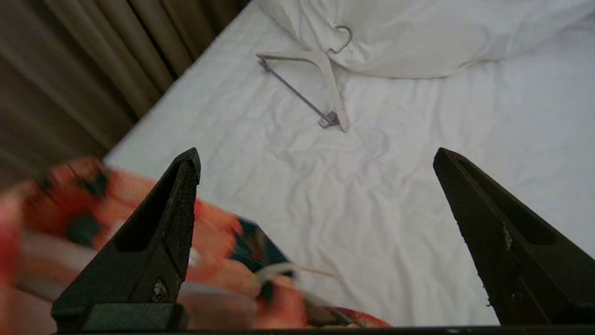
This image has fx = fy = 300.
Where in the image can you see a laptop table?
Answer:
I can't find the laptop table in this picture.
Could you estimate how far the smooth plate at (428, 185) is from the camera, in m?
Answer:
I don't see any smooth plate in this image.
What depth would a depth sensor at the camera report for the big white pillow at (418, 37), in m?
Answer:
0.734m.
